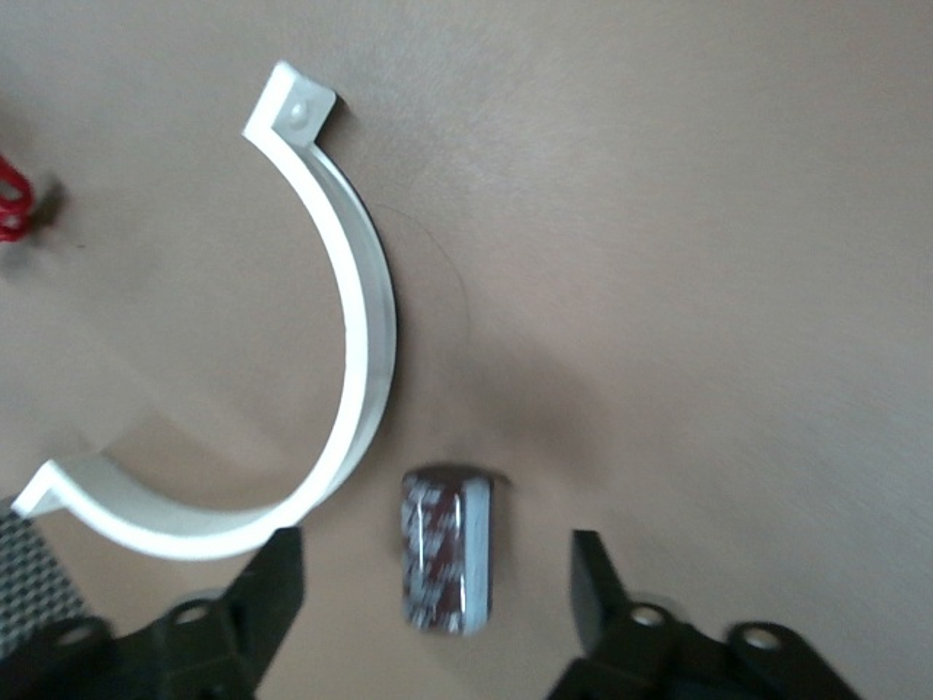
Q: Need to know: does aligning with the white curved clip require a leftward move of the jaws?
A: Yep.
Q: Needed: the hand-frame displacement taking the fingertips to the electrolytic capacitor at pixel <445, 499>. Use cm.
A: Right 0.2 cm, up 1.8 cm, forward 0.9 cm.
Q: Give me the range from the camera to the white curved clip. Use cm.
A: Approx. 21.6 cm.
